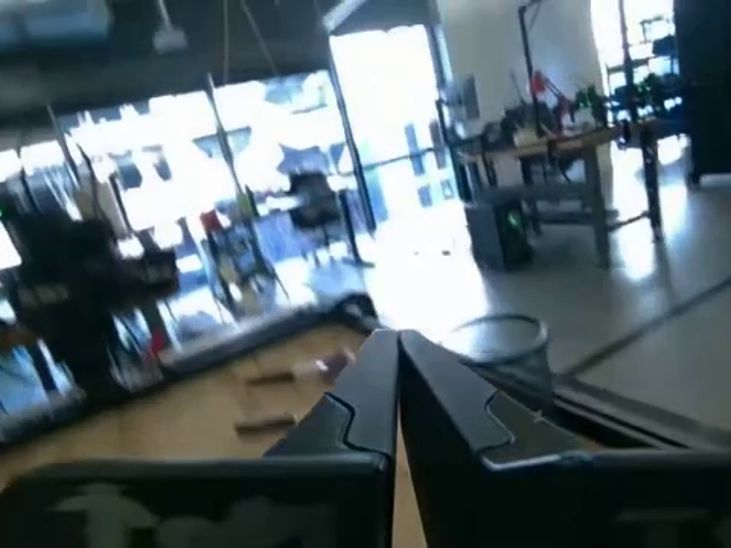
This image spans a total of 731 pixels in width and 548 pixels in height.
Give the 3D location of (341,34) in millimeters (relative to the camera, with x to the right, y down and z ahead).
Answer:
(-235, -2384, 4886)

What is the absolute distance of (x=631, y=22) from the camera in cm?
423.3

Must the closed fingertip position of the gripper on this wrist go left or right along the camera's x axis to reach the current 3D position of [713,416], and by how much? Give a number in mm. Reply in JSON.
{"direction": "right", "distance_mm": 1135}

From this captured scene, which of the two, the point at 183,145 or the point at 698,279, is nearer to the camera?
the point at 698,279

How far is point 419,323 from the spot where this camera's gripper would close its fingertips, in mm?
2974

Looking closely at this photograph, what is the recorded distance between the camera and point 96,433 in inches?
25.02

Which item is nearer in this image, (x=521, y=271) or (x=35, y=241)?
(x=35, y=241)

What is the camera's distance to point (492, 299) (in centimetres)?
314.8

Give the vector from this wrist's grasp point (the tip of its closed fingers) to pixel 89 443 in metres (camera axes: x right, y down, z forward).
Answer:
(-0.354, 0.195, 0.500)

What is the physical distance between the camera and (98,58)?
4042mm

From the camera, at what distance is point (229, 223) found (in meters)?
4.392

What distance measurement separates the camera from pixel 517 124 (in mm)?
3725

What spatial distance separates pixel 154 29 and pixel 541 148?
3352mm

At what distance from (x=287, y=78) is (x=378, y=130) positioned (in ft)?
3.457

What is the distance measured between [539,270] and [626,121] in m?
1.119

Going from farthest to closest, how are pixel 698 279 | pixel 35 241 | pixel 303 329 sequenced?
pixel 698 279
pixel 303 329
pixel 35 241

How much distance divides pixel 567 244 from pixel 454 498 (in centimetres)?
402.1

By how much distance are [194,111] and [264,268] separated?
1560 millimetres

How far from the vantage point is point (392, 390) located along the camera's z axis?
2.94 inches

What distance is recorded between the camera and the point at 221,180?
4.568 metres

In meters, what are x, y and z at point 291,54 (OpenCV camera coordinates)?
(-0.717, -2.135, 4.764)

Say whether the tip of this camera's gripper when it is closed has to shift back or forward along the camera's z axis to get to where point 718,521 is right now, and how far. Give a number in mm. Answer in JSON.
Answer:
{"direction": "back", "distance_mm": 73}

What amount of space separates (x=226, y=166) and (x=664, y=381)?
388.5cm

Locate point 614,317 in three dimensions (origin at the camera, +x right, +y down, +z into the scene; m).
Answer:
(1.252, 0.218, 2.504)

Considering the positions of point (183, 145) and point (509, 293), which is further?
point (183, 145)

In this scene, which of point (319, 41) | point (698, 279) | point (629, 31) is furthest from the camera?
point (319, 41)

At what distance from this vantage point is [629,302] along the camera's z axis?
102.97 inches
